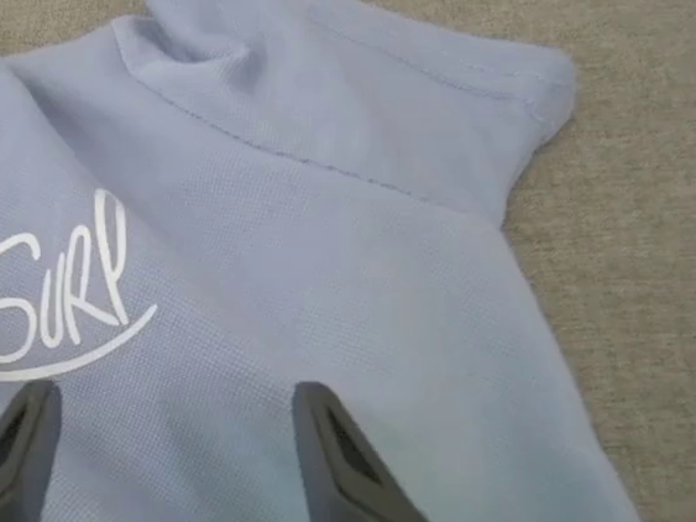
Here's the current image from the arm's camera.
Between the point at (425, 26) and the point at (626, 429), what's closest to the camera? The point at (626, 429)
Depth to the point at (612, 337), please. Approx. 16.5 centimetres
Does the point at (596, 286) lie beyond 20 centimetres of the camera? No
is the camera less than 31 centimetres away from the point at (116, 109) Yes
